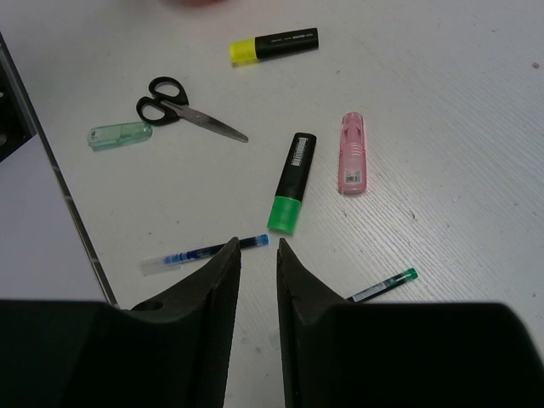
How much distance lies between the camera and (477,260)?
0.923 ft

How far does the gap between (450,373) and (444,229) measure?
0.299 metres

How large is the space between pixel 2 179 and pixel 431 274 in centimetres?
53.7

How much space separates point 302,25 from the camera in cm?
39.7

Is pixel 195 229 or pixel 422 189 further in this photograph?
pixel 195 229

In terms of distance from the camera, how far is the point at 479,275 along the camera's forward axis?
27.8cm

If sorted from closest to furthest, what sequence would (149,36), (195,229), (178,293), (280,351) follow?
(178,293) → (280,351) → (195,229) → (149,36)

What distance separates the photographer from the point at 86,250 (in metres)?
0.382

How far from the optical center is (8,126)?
1.514 ft

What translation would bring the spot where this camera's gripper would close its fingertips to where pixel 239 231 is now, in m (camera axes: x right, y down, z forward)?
(-0.028, 0.007, 0.193)

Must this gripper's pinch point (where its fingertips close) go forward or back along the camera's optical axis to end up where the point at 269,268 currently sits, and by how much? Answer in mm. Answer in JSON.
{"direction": "forward", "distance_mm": 175}

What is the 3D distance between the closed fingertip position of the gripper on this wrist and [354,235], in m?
0.184

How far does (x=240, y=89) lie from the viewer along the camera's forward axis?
1.286ft

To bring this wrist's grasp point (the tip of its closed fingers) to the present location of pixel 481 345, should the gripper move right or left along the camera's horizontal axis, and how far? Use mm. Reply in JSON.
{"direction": "right", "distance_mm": 26}

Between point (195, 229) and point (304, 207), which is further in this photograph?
point (195, 229)

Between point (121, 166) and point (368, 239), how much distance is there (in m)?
0.299

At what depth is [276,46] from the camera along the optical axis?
1.253ft

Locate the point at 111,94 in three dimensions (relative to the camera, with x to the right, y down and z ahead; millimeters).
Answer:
(-215, -153, 442)

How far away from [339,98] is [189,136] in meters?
0.177

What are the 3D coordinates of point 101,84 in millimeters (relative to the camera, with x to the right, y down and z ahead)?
(-234, -171, 452)

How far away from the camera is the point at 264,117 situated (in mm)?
373

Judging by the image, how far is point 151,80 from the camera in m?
0.431

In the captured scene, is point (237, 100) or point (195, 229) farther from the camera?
point (237, 100)

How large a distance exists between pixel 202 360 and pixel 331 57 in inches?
14.37

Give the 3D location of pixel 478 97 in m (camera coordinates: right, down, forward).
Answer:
(0.201, -0.109, 0.320)

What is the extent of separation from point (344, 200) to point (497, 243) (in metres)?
0.135

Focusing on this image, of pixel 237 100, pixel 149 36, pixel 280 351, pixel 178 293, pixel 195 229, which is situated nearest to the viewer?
pixel 178 293
